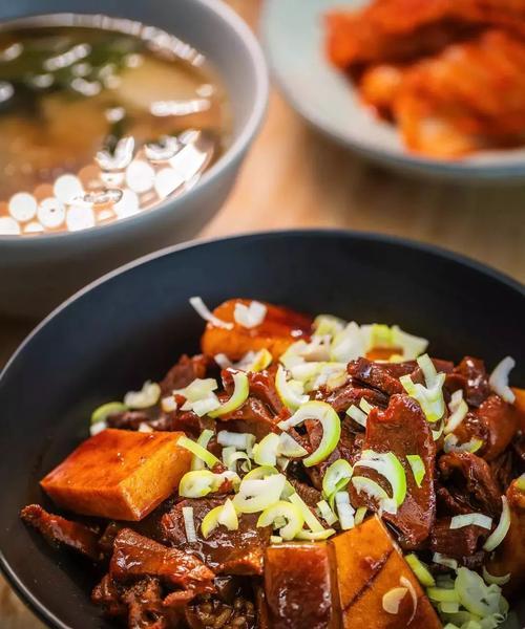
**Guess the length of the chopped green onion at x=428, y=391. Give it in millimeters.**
My estimate is 20 mm.

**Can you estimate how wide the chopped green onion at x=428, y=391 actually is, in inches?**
About 0.4 in.

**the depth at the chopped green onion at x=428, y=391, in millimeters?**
Maybe 406 mm.

